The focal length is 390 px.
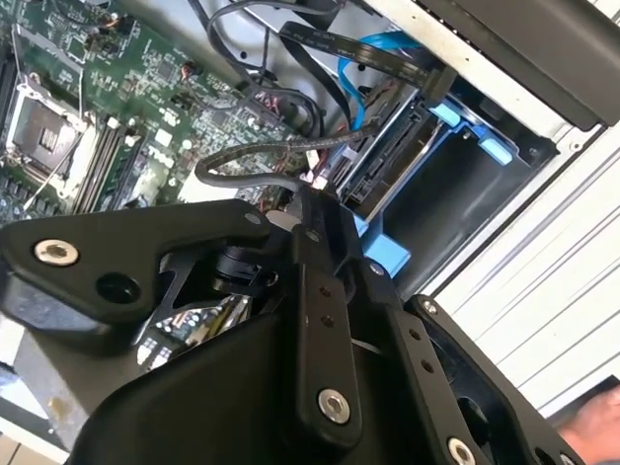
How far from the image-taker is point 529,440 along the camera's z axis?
0.267 ft

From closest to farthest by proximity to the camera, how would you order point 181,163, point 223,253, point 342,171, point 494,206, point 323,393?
point 323,393 → point 223,253 → point 494,206 → point 342,171 → point 181,163

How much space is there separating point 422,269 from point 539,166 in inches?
3.21

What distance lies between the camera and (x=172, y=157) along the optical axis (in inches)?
14.18

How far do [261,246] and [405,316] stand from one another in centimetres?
4.3

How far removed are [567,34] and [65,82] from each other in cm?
38.2

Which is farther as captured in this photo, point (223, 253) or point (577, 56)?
point (577, 56)

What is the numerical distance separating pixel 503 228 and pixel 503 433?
4.83 inches

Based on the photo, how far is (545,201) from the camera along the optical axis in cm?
33.9

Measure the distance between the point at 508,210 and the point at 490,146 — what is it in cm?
3.2

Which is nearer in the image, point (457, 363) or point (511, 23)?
point (457, 363)

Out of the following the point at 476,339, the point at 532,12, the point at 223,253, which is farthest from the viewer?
the point at 476,339

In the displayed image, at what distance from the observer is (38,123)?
0.37 metres

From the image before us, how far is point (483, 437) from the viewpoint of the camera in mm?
92

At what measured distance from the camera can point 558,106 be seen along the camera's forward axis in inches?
6.46

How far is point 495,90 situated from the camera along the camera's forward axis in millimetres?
165

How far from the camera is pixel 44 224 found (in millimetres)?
73

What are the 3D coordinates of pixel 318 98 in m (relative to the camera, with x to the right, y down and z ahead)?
(0.007, -0.112, 0.326)

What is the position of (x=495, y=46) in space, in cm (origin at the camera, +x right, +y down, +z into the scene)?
(7.6, -7.6, 15.9)

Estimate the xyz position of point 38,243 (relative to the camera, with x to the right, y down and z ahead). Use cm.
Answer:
(-4.9, 0.2, 6.9)

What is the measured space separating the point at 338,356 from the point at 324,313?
1.2 cm

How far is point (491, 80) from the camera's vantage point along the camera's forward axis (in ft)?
0.54
